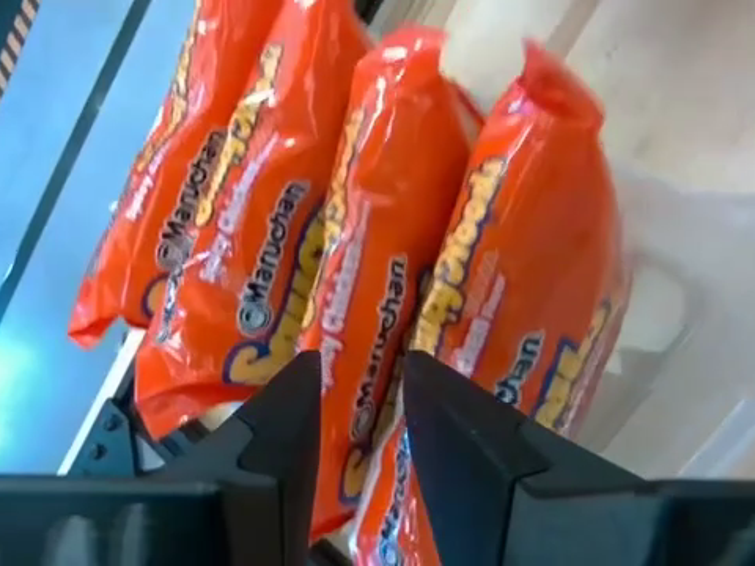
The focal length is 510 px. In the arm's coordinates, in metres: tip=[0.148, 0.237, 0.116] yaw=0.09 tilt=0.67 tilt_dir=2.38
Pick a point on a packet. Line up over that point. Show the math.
Packet: at (147, 242)
Where the gripper would land: (394, 373)
Offset right in the image: about -0.077 m
Offset up in the image: about 0.039 m
Image right, in the arm's axes = (cos(yaw), sin(yaw)) = (cos(0.09), sin(0.09)) = (0.996, 0.090)
Image up, in the arm's axes = (-sin(yaw), cos(yaw)) = (-0.090, 0.996)
Move = offset right * image right + offset up * image up = -0.077 * (0.996, 0.090) + 0.039 * (-0.090, 0.996) = (-0.080, 0.032) m
Target = tip + move = (0.148, 0.237) + (-0.080, 0.032) = (0.068, 0.269) m
Distance to move = sqrt((-0.080)^2 + 0.032^2) = 0.086 m
Lined up to begin with (within 0.02 m)? 0.086 >= 0.02, so no
